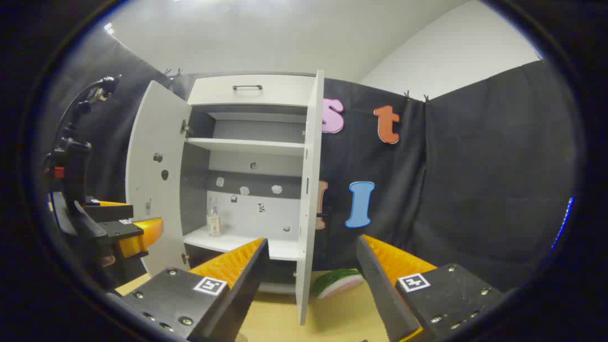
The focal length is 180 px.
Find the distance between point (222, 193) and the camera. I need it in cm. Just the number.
79.9
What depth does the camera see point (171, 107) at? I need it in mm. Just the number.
420
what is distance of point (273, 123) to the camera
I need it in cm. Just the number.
83.2
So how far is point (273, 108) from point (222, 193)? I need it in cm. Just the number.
51.5
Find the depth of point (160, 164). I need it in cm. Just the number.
41.9
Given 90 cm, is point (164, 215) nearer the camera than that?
Yes.
